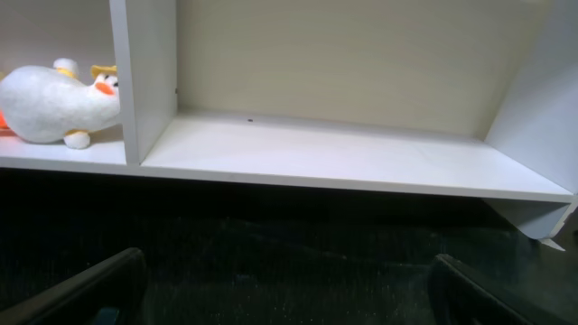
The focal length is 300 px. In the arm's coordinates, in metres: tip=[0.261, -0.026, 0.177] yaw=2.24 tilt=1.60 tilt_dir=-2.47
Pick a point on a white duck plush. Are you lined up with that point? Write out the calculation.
White duck plush: pixel (57, 108)
Going straight down, the gripper lands: below the image
Offset right in the image ≈ -0.227 m
Offset up in the image ≈ 0.203 m
Image right, in the arm's axes = (cos(yaw), sin(yaw)) = (cos(2.24), sin(2.24)) = (-0.620, 0.784)
Image up, in the arm's axes = (-sin(yaw), cos(yaw)) = (-0.784, -0.620)
Move = offset right × image right + offset up × image up = -0.227 × (-0.620, 0.784) + 0.203 × (-0.784, -0.620) = (-0.018, -0.304) m
Target = tip + move = (0.261, -0.026) + (-0.018, -0.304) = (0.243, -0.330) m
Length of the move = √((-0.018)² + (-0.304)²) = 0.305 m
Lined up (within 0.02 m)? 0.305 ≥ 0.02, so no
